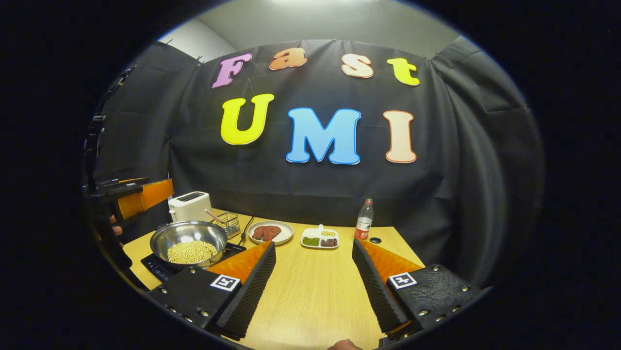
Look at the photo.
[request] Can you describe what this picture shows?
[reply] A fisheye view shows gripper jaws over a table with a metal bowl of yellowish pieces, a toaster, a plate of reddish food, a divided dish and a bottle, with colourful letters on a black curtain behind.
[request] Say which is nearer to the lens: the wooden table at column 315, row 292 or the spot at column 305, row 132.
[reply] wooden table at column 315, row 292
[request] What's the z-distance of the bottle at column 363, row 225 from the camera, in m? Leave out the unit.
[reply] 0.572
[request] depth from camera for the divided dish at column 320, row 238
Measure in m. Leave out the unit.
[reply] 0.629
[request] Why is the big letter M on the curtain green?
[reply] The letter M is blue, not green.
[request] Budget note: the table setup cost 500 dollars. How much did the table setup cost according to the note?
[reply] It cost 500 dollars.
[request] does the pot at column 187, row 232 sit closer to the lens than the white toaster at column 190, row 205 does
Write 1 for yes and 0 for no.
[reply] 1
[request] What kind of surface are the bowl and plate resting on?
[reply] They are on a light wood-coloured table.
